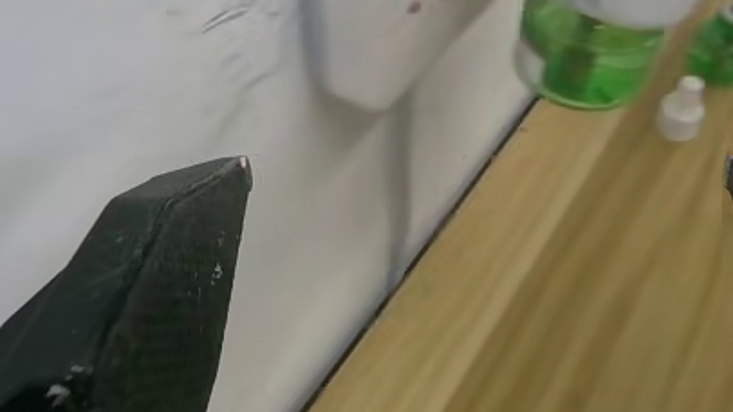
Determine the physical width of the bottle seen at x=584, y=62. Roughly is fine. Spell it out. Forty millimetres.
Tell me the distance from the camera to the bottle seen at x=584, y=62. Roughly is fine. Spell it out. Two hundred nine millimetres.
